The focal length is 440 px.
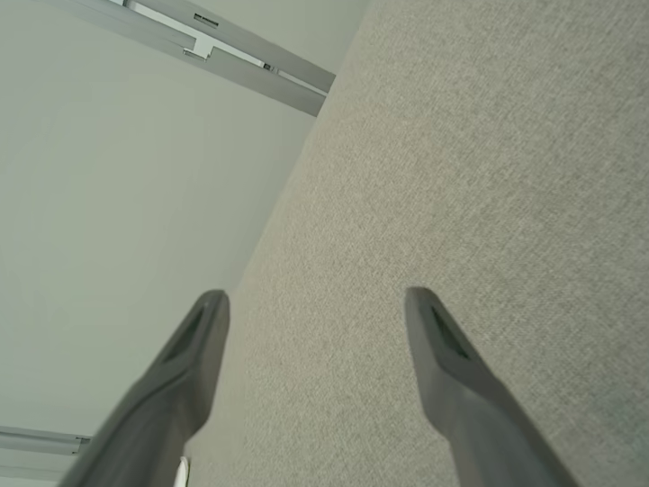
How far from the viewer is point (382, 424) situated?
0.214m

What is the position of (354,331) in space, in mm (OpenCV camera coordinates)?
(17, 51, 255)

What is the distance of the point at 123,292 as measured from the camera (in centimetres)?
88.6

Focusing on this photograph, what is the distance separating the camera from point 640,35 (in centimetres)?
15.5

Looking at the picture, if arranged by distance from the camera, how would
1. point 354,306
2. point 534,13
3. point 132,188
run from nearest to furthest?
point 534,13
point 354,306
point 132,188

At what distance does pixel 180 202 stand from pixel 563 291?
2.457ft

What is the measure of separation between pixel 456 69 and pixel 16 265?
2.870ft

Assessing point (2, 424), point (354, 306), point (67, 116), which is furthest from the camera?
point (2, 424)

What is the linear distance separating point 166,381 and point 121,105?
73.8 cm

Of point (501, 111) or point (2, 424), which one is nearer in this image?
point (501, 111)

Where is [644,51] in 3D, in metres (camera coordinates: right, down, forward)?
(0.106, -0.064, 0.153)

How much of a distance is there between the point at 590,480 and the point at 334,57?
71.0cm

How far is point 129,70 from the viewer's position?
0.683 m

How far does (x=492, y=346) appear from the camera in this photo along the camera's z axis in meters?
0.173

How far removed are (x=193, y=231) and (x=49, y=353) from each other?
445 mm

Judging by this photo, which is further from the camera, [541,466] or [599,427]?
[599,427]

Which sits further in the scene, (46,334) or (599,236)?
(46,334)

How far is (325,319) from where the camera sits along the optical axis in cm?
28.8

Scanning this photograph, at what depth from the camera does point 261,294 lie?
0.430m

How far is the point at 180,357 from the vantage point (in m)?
0.083

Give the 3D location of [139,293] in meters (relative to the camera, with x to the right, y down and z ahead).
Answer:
(-0.381, 0.105, 0.897)

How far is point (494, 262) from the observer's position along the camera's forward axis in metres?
0.182
